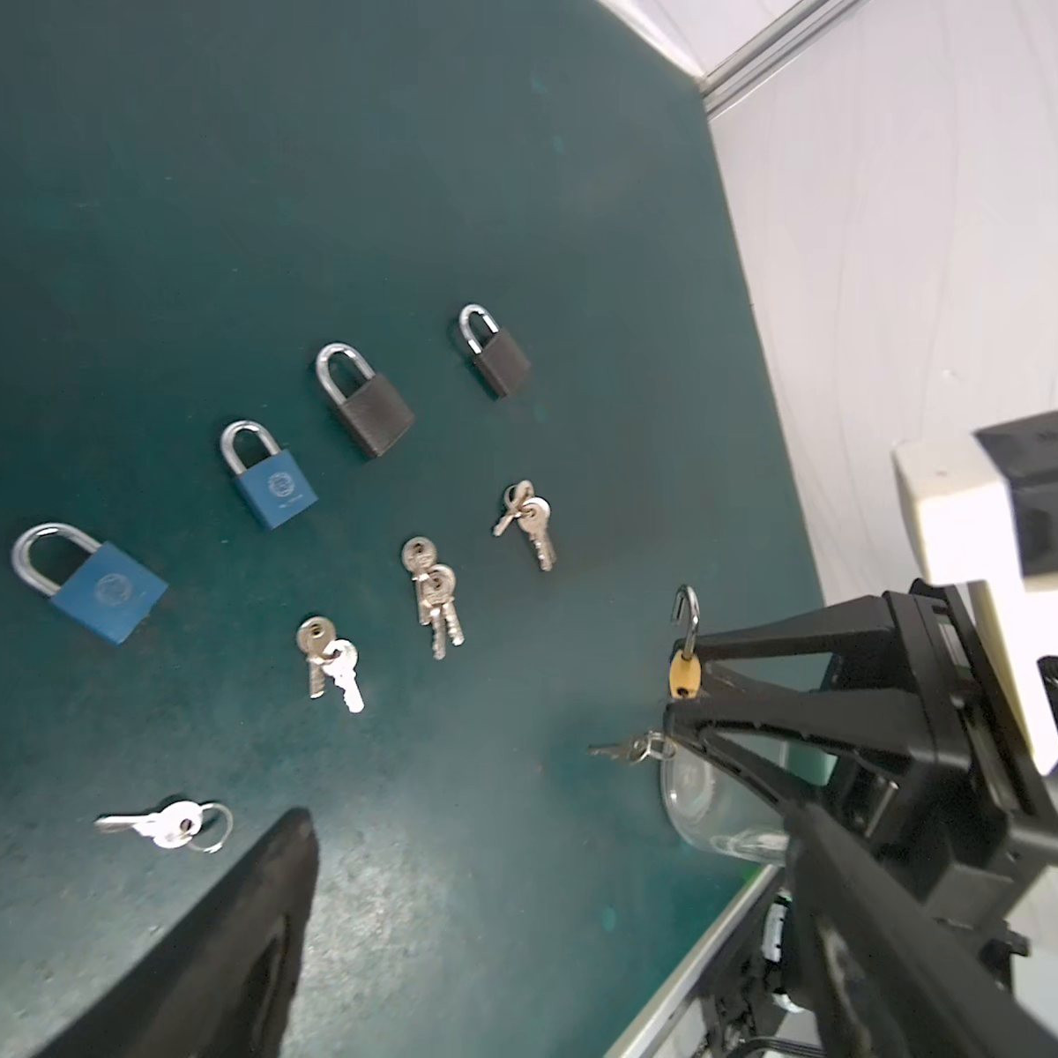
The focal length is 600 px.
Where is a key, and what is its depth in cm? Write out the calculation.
Location: (339, 655)
Edge pixels: (336, 639), (345, 703)
Size in pixels = √((345 − 336)² + (703 − 639)²) = 65 px
True size ≈ 2.6 cm
Depth = focal length × true size ÷ size in pixels = 600 × 2.6 ÷ 65 = 24.0 cm
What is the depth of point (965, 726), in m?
0.182
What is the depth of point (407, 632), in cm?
28.5
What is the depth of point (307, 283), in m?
0.284
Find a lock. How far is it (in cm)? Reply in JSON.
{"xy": [374, 413], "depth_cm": 28.3}
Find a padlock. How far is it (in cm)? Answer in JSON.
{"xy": [115, 589], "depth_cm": 19.9}
